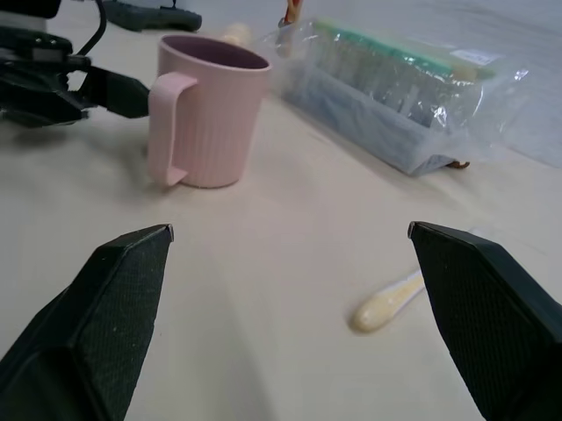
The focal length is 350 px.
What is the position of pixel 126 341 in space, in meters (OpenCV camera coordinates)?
(-0.031, 0.027, 0.071)

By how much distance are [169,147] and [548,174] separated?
1.929ft

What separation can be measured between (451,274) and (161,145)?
190mm

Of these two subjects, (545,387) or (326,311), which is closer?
(545,387)

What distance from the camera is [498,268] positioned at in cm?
6.7

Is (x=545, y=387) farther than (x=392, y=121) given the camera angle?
No

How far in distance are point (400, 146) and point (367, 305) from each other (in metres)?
0.24

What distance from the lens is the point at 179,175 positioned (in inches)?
10.02

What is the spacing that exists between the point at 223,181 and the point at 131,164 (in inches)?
2.96

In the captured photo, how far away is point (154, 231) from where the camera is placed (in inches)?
3.50

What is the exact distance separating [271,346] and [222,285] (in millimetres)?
46

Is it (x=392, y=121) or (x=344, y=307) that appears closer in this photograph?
(x=344, y=307)

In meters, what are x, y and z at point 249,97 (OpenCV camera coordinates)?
(-0.020, -0.078, 0.242)

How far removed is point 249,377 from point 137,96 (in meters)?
0.21

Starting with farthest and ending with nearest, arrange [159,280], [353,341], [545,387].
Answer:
[353,341]
[159,280]
[545,387]

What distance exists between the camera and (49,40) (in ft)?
0.75

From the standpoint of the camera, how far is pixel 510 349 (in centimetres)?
6.2

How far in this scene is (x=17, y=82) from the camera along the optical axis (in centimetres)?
20.5

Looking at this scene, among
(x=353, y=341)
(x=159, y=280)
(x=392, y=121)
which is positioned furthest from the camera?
(x=392, y=121)

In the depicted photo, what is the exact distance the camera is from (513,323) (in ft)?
0.20

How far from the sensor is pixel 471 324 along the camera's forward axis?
72mm

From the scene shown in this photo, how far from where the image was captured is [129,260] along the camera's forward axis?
0.07 m

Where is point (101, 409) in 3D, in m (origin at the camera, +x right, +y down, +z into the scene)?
(-0.031, 0.035, 0.060)
